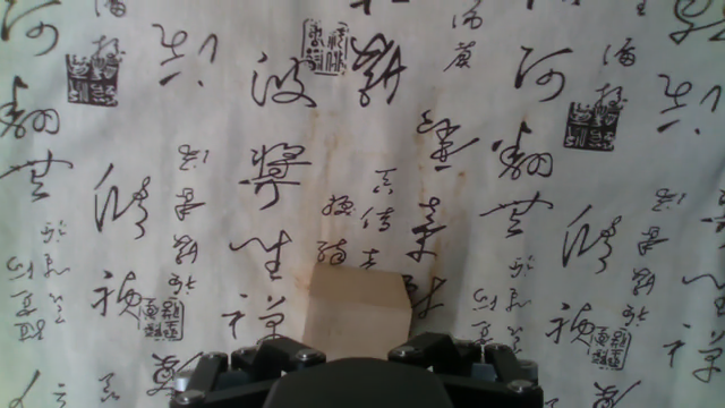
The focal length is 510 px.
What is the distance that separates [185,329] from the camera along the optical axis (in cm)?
33.8

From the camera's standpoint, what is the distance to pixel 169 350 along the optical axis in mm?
339

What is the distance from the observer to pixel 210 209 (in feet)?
1.053

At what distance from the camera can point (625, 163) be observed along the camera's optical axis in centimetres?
32.1

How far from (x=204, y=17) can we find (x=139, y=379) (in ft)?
0.772

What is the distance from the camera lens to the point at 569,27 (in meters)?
0.306

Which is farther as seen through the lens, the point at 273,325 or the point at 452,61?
the point at 273,325

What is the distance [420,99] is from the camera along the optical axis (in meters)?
0.312

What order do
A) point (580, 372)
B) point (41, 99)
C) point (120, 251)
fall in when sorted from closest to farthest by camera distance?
point (41, 99), point (120, 251), point (580, 372)

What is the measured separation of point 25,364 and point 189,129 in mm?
194

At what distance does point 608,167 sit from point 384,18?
0.546 ft

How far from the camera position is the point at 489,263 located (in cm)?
33.5

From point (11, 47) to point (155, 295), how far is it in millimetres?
168

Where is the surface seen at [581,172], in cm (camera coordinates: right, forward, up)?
(13.5, 32.2, 1.6)

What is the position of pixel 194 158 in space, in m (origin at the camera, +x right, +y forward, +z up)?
(-0.105, 0.315, 0.025)

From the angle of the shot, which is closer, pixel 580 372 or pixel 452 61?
pixel 452 61

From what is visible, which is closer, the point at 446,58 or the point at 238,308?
the point at 446,58

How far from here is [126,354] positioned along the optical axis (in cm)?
33.6

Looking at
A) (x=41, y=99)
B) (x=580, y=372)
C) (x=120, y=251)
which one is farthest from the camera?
(x=580, y=372)

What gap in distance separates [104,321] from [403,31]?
10.33 inches

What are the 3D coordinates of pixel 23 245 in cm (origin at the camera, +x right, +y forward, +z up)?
(-21.5, 32.2, -2.9)

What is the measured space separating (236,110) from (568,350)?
0.270 meters

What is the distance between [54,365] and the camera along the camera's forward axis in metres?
0.338
